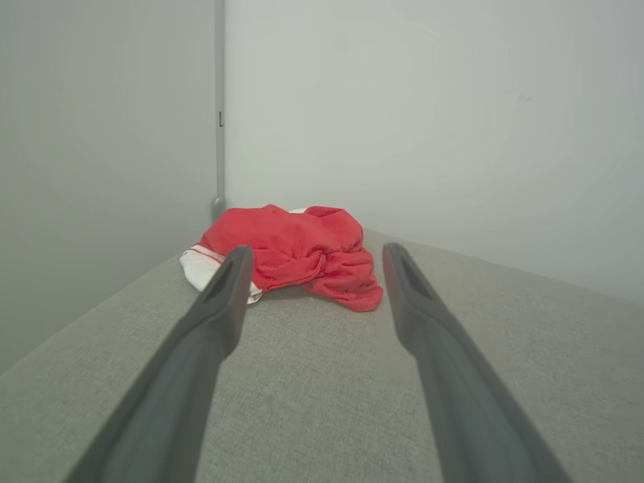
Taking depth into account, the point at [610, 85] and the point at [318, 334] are 64 centimeters apart.
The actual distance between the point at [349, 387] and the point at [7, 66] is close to 54 centimeters.
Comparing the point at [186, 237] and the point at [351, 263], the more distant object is the point at [186, 237].
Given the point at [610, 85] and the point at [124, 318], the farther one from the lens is the point at [610, 85].
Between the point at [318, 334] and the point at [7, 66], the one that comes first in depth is the point at [318, 334].
